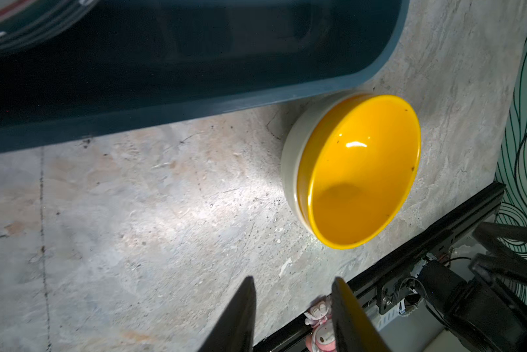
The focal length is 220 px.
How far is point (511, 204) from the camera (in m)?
0.517
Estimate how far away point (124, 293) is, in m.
0.176
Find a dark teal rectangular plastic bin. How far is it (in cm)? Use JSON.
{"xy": [204, 36], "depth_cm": 15.1}
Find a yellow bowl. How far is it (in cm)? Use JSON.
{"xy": [358, 168], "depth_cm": 21.4}
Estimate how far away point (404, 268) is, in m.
0.362
